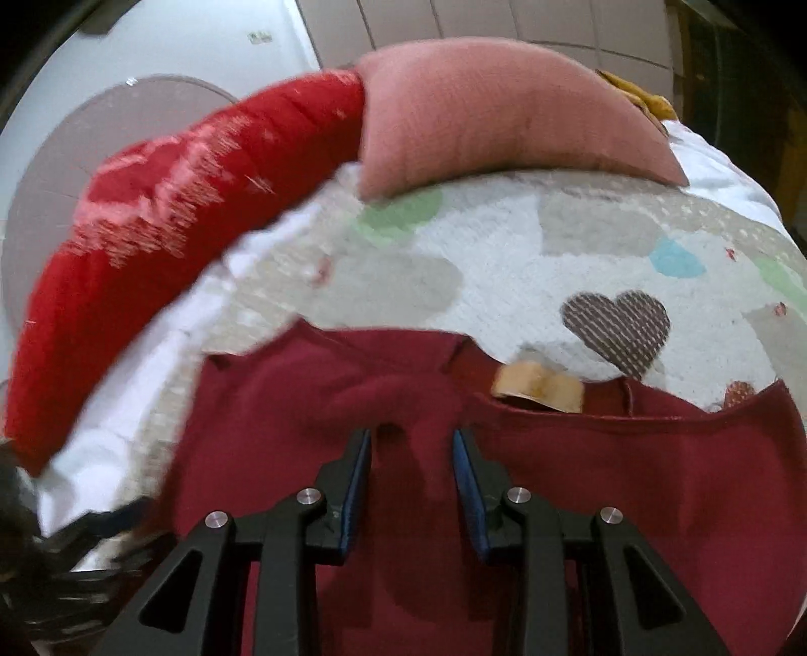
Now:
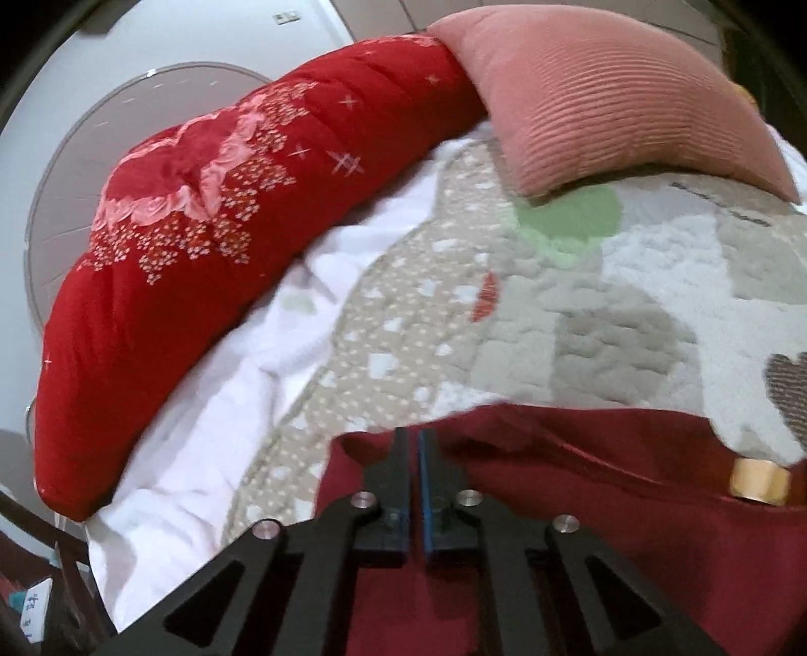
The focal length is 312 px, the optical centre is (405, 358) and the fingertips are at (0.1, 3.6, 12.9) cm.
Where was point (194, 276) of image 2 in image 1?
[146, 265]
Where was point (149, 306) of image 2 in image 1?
[113, 285]
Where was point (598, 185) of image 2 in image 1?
[433, 186]
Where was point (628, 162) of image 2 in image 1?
[464, 166]
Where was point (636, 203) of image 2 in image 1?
[458, 195]
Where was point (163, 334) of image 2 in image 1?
[119, 305]
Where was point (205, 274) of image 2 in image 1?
[153, 264]
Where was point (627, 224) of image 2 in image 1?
[443, 212]
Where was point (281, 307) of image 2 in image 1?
[201, 290]
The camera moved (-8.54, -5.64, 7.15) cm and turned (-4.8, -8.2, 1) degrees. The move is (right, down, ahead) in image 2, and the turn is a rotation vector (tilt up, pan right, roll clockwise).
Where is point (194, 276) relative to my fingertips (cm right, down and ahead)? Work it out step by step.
In image 1: (146, 265)
Lens distortion: too large to triangulate
Estimated depth ≈ 20.6 cm
Right of the camera ≈ -17.2 cm
Down from the camera ≈ -6.7 cm
Offset = (right, down, depth) − fingertips = (-17.2, -6.7, 20.6) − (0.1, 3.6, 12.9) = (-17.3, -10.3, 7.7) cm
If I closed now, would that point be between the fingertips? no
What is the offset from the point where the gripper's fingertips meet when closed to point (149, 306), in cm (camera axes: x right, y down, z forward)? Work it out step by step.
In image 1: (113, 285)
Lens distortion: too large to triangulate
Estimated depth ≈ 18.6 cm
Right of the camera ≈ -20.6 cm
Down from the camera ≈ -4.2 cm
Offset = (right, down, depth) − fingertips = (-20.6, -4.2, 18.6) − (0.1, 3.6, 12.9) = (-20.7, -7.8, 5.7) cm
If I closed now, would that point be between the fingertips? no
